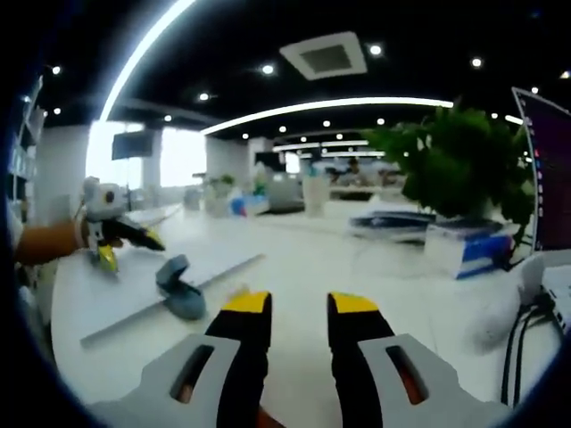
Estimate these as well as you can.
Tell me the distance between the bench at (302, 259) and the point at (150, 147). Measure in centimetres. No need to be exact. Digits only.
236
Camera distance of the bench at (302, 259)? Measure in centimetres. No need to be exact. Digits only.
28
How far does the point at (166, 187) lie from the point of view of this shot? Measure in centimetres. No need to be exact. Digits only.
386
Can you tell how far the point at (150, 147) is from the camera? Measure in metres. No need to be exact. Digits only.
1.67
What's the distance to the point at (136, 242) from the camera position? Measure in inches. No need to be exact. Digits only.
9
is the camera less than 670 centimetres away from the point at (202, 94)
Yep.
